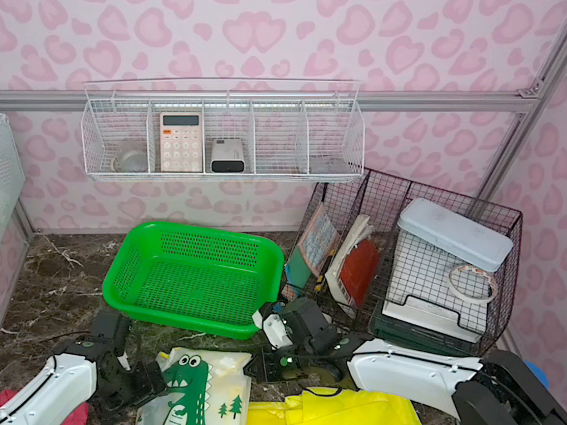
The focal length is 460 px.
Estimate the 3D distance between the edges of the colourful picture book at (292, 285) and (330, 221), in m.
0.207
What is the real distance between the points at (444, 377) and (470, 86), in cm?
73.2
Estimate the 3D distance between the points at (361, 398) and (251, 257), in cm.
40.9
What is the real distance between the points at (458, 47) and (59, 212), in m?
1.000
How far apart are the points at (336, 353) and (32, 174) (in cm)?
86.5
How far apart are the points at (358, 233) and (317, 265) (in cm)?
12.2
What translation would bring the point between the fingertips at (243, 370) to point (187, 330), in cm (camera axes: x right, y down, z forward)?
-12.1, -5.7, 14.0
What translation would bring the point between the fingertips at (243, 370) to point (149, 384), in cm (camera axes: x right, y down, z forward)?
-16.7, 0.3, -10.1
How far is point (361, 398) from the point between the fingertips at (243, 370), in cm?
23.8
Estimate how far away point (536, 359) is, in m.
1.021
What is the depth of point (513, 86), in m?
0.967
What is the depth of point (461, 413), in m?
0.487
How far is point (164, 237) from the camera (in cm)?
114.2
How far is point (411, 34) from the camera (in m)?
0.895
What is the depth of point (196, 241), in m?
1.124
